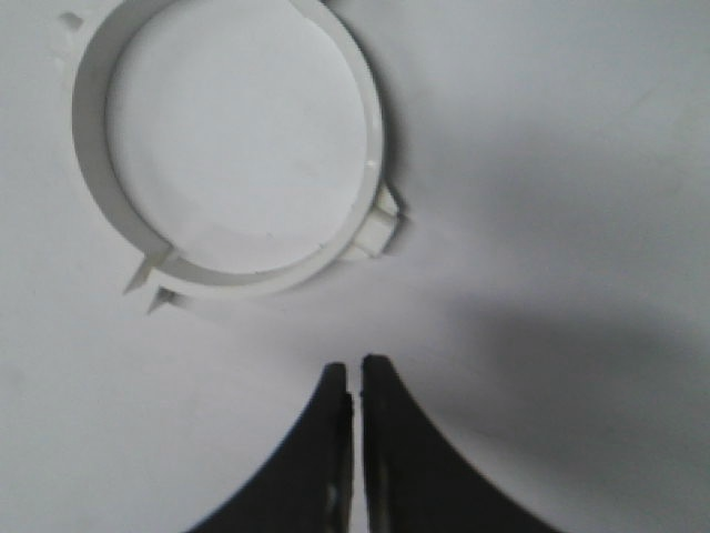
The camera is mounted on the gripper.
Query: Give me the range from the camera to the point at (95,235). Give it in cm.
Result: 23.4 centimetres
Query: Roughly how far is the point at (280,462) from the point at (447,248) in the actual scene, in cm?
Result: 14.6 centimetres
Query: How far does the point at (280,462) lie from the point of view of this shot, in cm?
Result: 7.7 centimetres
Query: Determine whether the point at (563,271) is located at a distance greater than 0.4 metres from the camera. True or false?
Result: false
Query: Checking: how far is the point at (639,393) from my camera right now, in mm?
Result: 212 millimetres
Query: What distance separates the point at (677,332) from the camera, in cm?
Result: 20.6 centimetres
